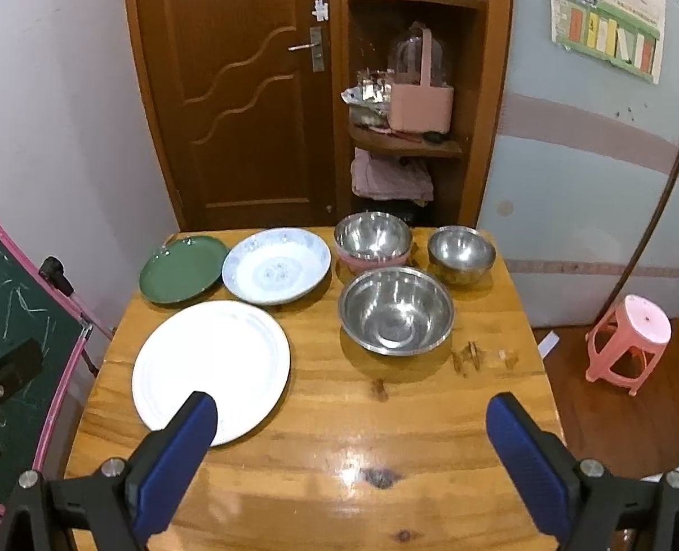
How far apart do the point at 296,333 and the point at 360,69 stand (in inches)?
45.64

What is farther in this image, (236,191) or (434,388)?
(236,191)

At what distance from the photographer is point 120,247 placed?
3.993 ft

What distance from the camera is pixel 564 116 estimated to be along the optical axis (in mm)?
688

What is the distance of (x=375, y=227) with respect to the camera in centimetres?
56.6

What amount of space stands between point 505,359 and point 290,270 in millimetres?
362

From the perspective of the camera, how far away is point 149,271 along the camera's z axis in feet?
1.887

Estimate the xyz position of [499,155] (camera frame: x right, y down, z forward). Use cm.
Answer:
(41.3, -31.9, 79.2)

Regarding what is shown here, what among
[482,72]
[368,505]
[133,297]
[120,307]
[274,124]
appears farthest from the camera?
[274,124]

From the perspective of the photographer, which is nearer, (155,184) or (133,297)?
(133,297)

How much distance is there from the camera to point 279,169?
60.64 inches

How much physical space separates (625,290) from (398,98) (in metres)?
1.212

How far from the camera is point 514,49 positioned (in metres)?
0.596

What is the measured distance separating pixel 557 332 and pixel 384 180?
3.193 ft

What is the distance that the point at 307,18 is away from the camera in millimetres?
1066

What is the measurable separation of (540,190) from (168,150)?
5.166 feet

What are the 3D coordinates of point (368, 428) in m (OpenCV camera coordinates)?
(0.033, 0.177, 0.371)

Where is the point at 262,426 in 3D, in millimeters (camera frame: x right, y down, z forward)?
(-93, 179, 376)

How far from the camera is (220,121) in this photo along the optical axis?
4.502ft

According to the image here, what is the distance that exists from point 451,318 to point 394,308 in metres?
0.096

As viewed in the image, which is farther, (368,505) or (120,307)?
(120,307)

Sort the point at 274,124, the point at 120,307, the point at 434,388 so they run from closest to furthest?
the point at 434,388
the point at 120,307
the point at 274,124

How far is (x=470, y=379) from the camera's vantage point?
409mm
